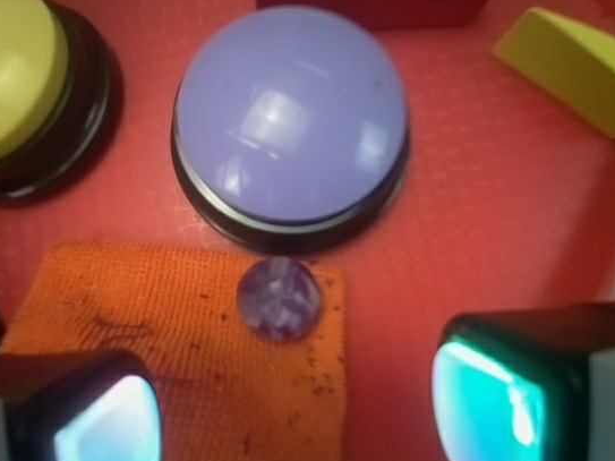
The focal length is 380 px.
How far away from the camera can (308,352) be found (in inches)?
4.78

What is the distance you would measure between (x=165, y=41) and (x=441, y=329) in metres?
0.160

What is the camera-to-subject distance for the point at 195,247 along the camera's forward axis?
0.139 metres

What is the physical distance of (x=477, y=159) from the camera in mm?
149

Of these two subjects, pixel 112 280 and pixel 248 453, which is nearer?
pixel 248 453

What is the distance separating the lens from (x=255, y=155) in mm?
109

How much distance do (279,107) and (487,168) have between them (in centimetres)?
9.0

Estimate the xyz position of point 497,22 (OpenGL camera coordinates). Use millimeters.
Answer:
(84, 92, -160)

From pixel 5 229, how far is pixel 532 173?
21.3 cm

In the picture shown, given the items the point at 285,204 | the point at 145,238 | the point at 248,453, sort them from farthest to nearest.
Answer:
1. the point at 145,238
2. the point at 285,204
3. the point at 248,453

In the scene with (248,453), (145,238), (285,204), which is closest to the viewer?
(248,453)

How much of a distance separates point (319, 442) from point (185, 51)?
15.3 centimetres

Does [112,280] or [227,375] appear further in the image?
[112,280]

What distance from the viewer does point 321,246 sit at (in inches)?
5.10

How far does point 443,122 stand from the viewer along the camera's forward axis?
5.94 inches

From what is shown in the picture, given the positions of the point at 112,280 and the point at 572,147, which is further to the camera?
the point at 572,147

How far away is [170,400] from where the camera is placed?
0.290 feet

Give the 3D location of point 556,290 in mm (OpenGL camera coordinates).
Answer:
(97, -23, -141)

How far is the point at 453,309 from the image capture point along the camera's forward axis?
14.0 centimetres

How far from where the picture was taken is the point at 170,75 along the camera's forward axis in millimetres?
151

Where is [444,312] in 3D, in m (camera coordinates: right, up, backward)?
(0.051, -0.031, -0.139)

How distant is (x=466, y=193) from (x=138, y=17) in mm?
156
